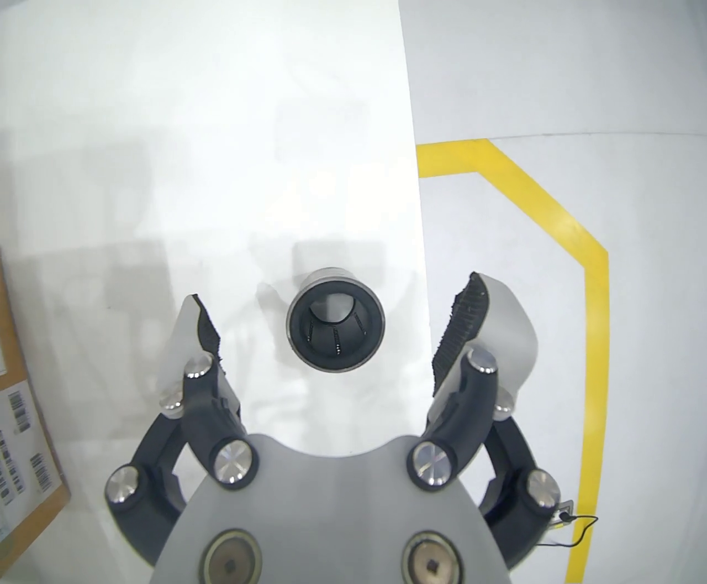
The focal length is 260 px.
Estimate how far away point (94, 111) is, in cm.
17.5
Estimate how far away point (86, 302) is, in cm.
19.2
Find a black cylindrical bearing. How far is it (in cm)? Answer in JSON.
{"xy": [334, 315], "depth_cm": 19.3}
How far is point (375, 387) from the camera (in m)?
0.211
